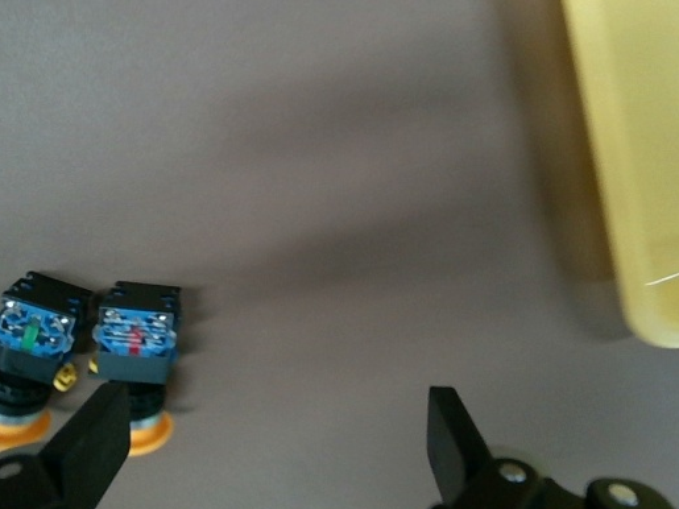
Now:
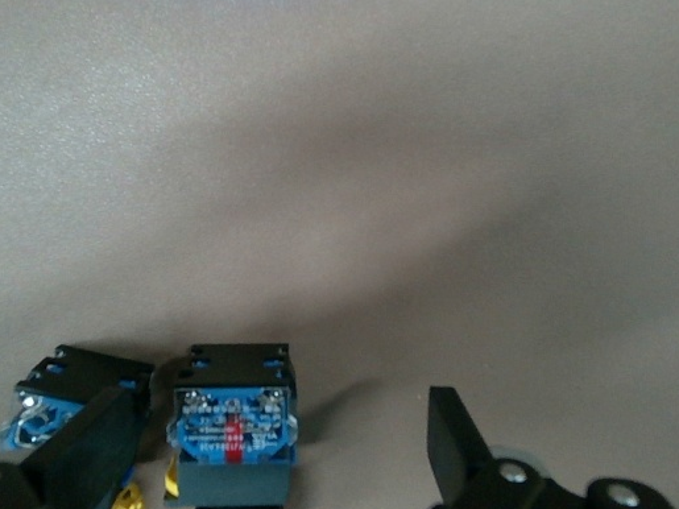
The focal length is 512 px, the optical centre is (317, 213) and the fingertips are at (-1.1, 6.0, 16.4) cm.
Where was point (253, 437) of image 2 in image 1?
[147, 341]
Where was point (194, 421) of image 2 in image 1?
[110, 327]
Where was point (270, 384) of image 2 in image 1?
[161, 310]
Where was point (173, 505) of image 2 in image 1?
[93, 377]
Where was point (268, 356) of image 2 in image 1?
[164, 294]
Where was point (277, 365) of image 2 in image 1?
[168, 300]
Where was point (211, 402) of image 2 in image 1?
[122, 317]
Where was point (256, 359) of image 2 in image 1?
[156, 294]
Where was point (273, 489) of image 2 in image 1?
[157, 374]
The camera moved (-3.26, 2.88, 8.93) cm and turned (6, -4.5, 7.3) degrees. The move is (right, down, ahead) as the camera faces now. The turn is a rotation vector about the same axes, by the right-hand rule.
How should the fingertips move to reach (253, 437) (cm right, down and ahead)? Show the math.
Match in image 1: (147, 341)
Lens distortion: small
Corrected for the turn = (147, 341) rotated by (-6, 4.5, -7.3) degrees = (207, 415)
Disparity in x = 207 - 253 = -46 px
Pixels from centre = 207 - 317 = -110 px
Depth = (focal length * move right - pixels from centre * move ahead) / disparity = (512 * (-3.26) - (-110) * 8.93) / (-46) = (-1669.12 - (-982.3)) / (-46) = -686.82 / (-46) = 14.9 cm
Right of the camera = (x - centre x) * depth / focal length = (253 - 317) * 14.9 / 512 = -1.9 cm
Down from the camera = (y - centre y) * depth / focal length = (437 - 213) * 14.9 / 512 = 6.5 cm
From the fingertips = (right, down, depth) - fingertips = (-1.9, 6.5, 14.9) - (-1.1, 6.0, 16.4) = (-0.8, 0.5, -1.5) cm
Is that point where the fingertips would close? yes
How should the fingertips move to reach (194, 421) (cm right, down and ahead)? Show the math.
Match in image 1: (110, 327)
Lens distortion: small
Corrected for the turn = (110, 327) rotated by (-6, 4.5, -7.3) degrees = (169, 404)
Disparity in x = 169 - 194 = -25 px
Pixels from centre = 169 - 317 = -148 px
Depth = (focal length * move right - pixels from centre * move ahead) / disparity = (512 * (-3.26) - (-148) * 8.93) / (-25) = (-1669.12 - (-1321.64)) / (-25) = -347.48 / (-25) = 13.9 cm
Right of the camera = (x - centre x) * depth / focal length = (194 - 317) * 13.9 / 512 = -3.3 cm
Down from the camera = (y - centre y) * depth / focal length = (421 - 213) * 13.9 / 512 = 5.6 cm
From the fingertips = (right, down, depth) - fingertips = (-3.3, 5.6, 13.9) - (-1.1, 6.0, 16.4) = (-2.2, -0.4, -2.5) cm
Is that point where the fingertips would close? maybe
